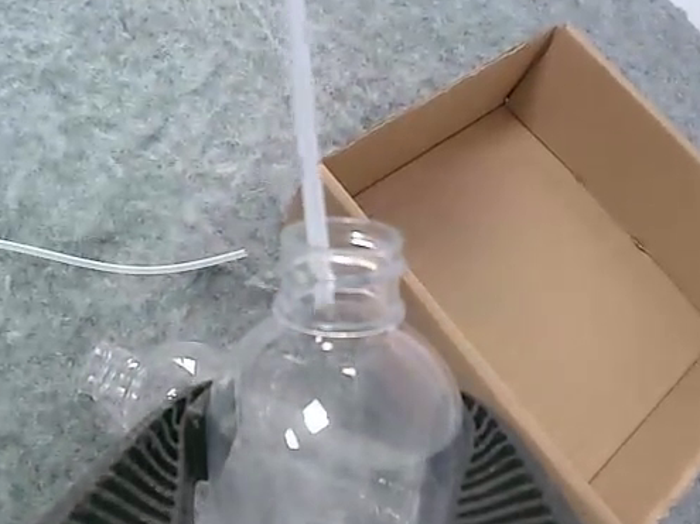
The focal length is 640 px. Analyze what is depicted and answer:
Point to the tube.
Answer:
[304,123]

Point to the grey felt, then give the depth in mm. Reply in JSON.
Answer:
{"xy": [4, 335], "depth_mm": 219}

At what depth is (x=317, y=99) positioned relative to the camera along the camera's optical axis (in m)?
0.30

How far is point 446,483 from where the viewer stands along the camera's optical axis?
0.346ft

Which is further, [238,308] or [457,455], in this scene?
[238,308]

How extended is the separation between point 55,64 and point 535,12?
262 mm

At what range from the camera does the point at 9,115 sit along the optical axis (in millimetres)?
258

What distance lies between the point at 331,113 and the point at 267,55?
0.138ft

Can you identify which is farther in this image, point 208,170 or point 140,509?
point 208,170

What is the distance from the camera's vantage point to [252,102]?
29.3cm

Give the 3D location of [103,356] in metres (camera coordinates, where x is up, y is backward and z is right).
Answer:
(-0.034, -0.224, -0.088)

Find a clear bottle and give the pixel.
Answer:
(330, 435)

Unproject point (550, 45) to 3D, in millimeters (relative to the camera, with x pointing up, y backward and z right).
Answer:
(98, -303, 90)

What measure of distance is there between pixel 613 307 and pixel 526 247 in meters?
0.05

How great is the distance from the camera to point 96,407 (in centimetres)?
21.6

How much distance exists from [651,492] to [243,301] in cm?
15.6

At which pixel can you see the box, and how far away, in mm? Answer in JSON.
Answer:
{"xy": [570, 266], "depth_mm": 301}

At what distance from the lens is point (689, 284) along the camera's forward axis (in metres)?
0.30

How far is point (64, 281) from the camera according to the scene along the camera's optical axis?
233 mm

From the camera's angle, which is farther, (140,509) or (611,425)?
(611,425)

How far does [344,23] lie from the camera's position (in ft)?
1.09
